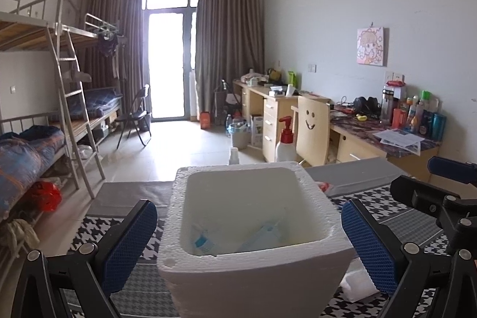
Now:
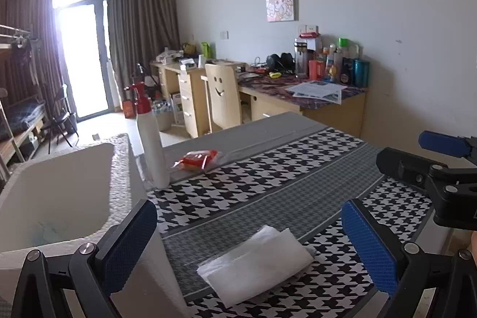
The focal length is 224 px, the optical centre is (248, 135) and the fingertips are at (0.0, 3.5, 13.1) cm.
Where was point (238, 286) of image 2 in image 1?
[363, 287]
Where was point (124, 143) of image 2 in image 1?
[303, 171]
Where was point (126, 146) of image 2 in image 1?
[306, 174]
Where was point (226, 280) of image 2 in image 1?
[357, 281]
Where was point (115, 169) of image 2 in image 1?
[312, 192]
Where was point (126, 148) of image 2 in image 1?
[307, 175]
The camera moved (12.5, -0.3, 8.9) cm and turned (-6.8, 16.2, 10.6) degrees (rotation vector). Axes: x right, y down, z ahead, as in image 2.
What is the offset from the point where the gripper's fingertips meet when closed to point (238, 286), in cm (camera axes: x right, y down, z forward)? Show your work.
Same point in image 1: (363, 287)
Lens distortion: too large to triangulate
Depth: about 17.8 cm
Right of the camera: about -1.0 cm
Down from the camera: about 14.3 cm
Offset = (right, down, depth) - fingertips = (-1.0, 14.3, 17.8) - (0.0, 3.5, 13.1) = (-1.0, 10.8, 4.7) cm
If I closed now, would that point be between the fingertips? no
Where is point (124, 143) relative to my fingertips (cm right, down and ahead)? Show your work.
Same point in image 1: (303, 171)
Lens distortion: too large to triangulate
Depth: about 21.4 cm
Right of the camera: about -13.3 cm
Down from the camera: about 0.9 cm
Offset = (right, down, depth) - fingertips = (-13.3, 0.9, 21.4) - (0.0, 3.5, 13.1) = (-13.3, -2.6, 8.3) cm
If I closed now, would that point be between the fingertips? no
